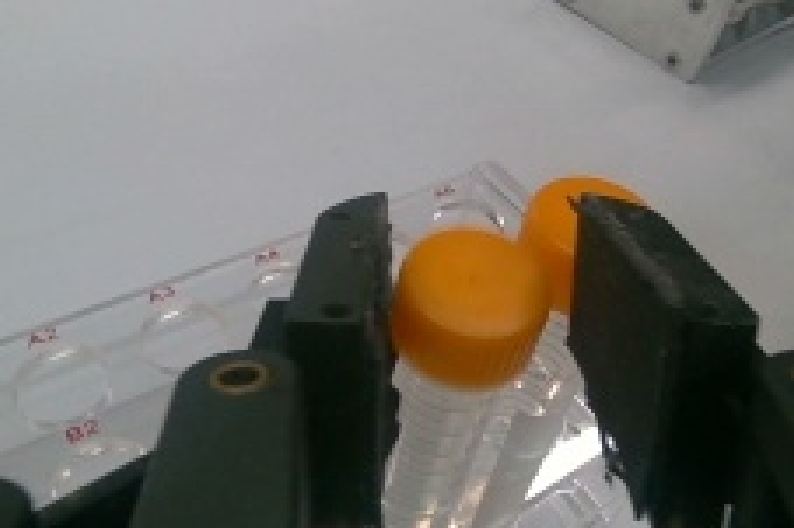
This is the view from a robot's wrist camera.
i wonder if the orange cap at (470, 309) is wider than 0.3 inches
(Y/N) Y
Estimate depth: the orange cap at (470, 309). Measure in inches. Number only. 3.5
